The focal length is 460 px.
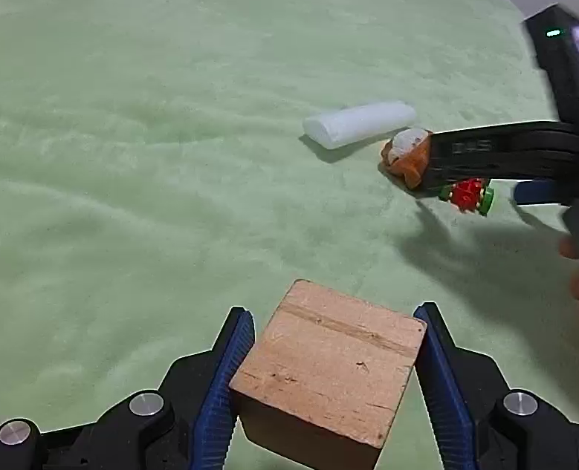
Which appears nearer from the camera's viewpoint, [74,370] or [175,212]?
[74,370]

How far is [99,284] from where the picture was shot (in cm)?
21.3

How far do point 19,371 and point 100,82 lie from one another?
0.925 ft

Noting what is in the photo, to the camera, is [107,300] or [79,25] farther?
[79,25]

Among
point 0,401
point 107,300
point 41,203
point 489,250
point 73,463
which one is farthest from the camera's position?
point 489,250

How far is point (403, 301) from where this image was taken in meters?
0.238

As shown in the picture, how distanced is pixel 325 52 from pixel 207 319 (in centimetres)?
41.0

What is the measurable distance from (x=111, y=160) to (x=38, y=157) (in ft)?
0.177

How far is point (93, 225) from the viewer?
0.239 meters

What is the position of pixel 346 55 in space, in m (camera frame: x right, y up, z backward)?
(0.067, 0.220, -0.528)

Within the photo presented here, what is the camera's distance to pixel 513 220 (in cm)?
31.5

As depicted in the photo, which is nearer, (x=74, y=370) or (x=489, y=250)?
(x=74, y=370)

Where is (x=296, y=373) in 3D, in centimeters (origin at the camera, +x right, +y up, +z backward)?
(0.1, -2.9, -9.4)

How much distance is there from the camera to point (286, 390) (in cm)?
9.1

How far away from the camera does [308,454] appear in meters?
0.100

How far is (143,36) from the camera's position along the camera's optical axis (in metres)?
0.475

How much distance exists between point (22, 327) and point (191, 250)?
0.098 meters

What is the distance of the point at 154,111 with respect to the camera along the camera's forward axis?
347 mm

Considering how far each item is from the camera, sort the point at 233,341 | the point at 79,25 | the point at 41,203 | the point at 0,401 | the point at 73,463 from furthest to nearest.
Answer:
the point at 79,25, the point at 41,203, the point at 0,401, the point at 233,341, the point at 73,463

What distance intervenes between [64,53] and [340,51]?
1.077 feet

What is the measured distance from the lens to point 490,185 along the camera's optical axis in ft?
1.144

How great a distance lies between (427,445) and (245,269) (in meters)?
0.124

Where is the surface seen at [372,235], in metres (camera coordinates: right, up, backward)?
(0.050, 0.000, -0.276)
